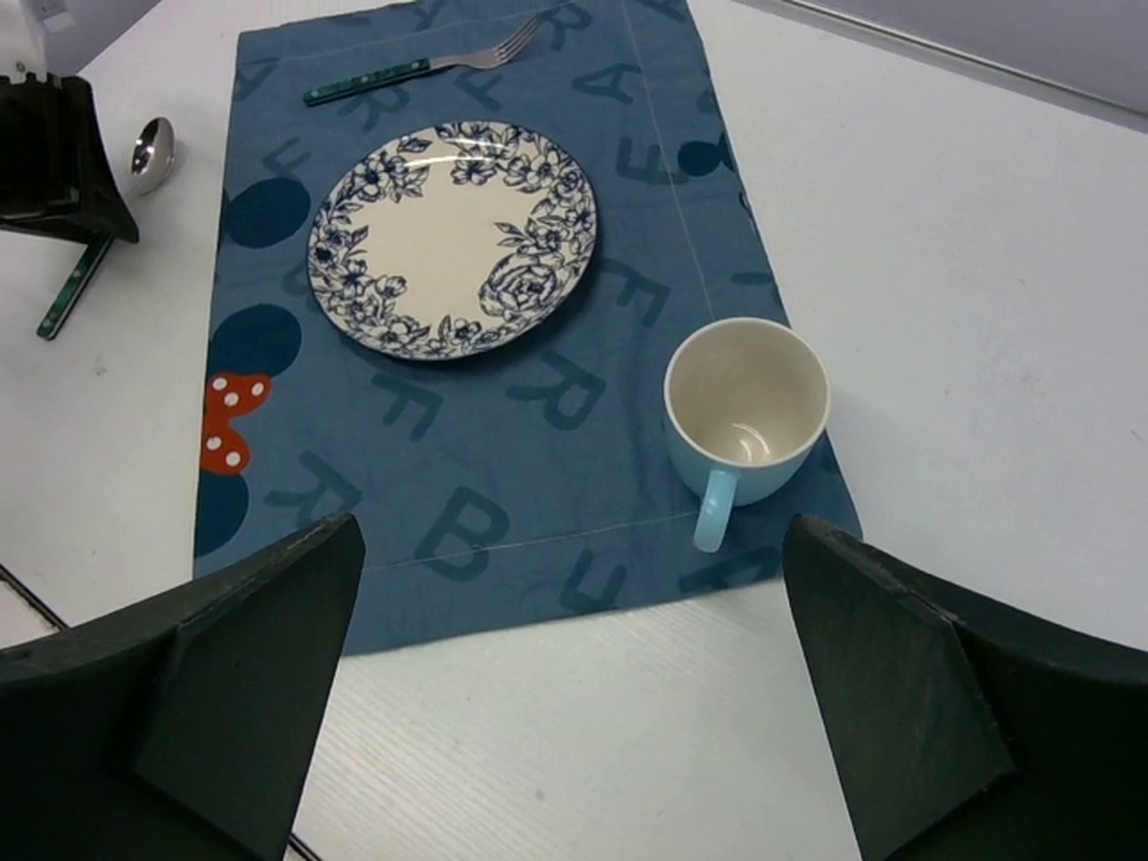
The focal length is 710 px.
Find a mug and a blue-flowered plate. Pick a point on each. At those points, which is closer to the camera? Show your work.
Mug: at (747, 384), depth ≈ 40.3 cm
Blue-flowered plate: at (452, 241), depth ≈ 52.5 cm
Compare the depths: 40.3 < 52.5
Closer: mug
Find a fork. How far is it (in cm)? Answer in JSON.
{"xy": [504, 52], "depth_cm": 60.9}
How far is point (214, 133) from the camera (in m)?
0.61
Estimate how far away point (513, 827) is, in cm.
37.1
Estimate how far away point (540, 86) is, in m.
0.59
